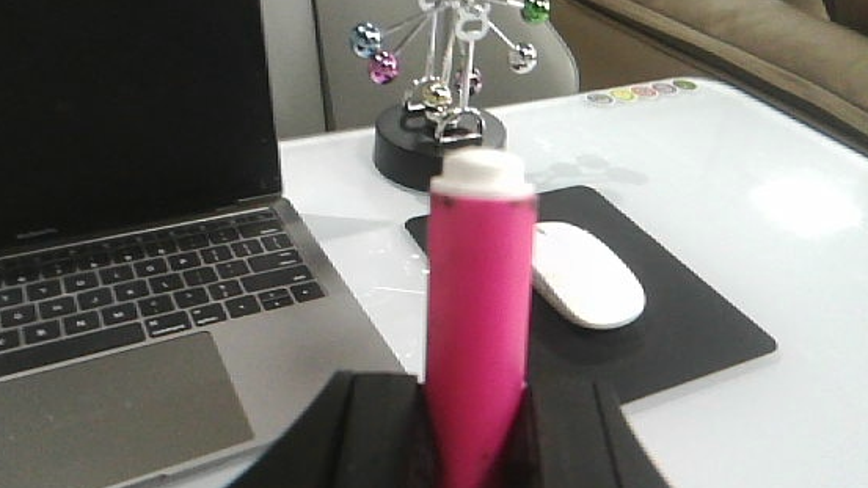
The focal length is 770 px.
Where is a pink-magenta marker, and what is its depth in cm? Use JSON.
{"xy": [481, 222], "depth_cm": 9.7}
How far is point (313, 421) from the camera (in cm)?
10.0
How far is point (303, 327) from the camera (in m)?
0.433
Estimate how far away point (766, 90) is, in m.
1.199
